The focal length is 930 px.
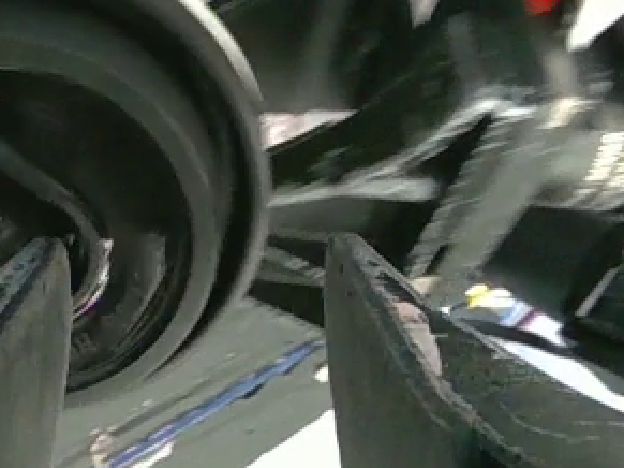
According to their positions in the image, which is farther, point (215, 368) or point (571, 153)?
point (215, 368)

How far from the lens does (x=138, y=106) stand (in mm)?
137

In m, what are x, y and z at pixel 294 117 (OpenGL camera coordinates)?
(-0.006, 0.039, -0.304)

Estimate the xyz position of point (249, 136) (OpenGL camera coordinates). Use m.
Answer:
(-0.011, 0.017, -0.158)

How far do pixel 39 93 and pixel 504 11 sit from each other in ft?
0.323

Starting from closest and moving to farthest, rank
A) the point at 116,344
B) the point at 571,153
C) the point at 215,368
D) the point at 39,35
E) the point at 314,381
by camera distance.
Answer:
the point at 39,35 → the point at 116,344 → the point at 571,153 → the point at 215,368 → the point at 314,381

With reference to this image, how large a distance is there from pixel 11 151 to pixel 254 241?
49 millimetres

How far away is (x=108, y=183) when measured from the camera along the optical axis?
15.0 centimetres

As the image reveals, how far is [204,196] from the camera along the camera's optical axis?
152mm

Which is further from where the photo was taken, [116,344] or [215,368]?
[215,368]

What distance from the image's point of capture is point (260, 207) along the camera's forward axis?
0.167 m

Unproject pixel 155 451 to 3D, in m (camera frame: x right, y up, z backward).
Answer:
(-0.068, -0.092, -0.402)

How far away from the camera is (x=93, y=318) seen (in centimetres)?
16.7

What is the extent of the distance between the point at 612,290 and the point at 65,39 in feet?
1.195

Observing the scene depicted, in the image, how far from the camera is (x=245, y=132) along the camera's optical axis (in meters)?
0.158

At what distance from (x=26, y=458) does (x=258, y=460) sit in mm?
365

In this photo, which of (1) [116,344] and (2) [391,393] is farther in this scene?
(1) [116,344]

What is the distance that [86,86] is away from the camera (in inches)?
5.29

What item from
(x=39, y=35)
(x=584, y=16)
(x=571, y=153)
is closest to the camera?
(x=39, y=35)

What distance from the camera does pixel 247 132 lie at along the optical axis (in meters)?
0.158

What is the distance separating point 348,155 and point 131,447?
0.234 m

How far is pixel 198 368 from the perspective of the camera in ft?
1.318

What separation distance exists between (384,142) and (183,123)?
60 millimetres
